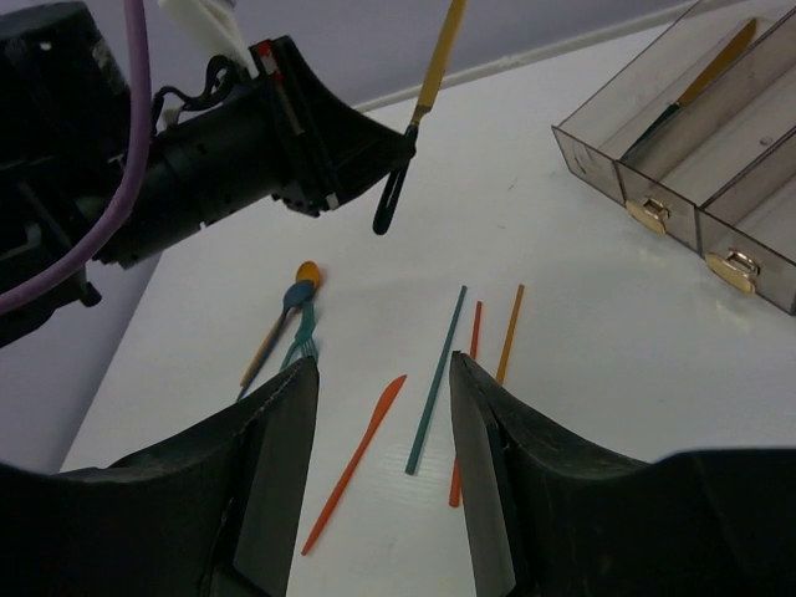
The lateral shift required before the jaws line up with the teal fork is 107 millimetres to the left.
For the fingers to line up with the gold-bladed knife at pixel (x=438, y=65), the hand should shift 33 millimetres to the right.
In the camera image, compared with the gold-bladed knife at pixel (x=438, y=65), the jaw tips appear lower.
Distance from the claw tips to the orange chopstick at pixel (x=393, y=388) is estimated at 340 millimetres.
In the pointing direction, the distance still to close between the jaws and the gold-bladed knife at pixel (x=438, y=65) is 260 millimetres.
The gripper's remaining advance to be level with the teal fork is 250 millimetres.
